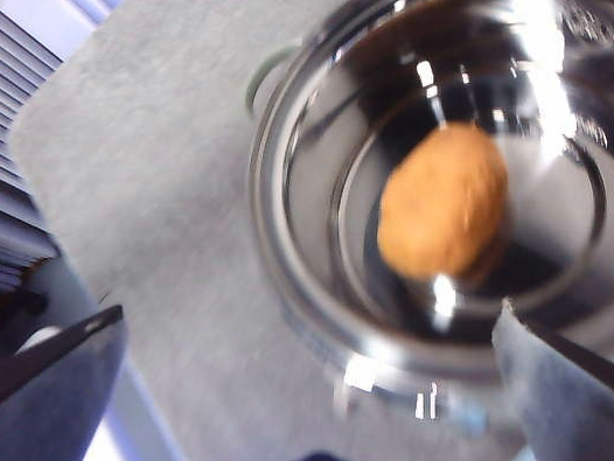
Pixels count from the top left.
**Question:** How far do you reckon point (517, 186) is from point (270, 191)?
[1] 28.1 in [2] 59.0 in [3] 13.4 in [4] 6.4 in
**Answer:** 4

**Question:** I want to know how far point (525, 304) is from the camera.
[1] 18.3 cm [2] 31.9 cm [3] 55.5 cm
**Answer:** 2

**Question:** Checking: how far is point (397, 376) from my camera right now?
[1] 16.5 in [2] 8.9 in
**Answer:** 2

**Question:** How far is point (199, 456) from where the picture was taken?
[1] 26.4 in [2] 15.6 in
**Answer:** 2

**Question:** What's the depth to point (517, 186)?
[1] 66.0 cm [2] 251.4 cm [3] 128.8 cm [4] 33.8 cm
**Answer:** 4

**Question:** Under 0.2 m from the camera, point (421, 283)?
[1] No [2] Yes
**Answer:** 1

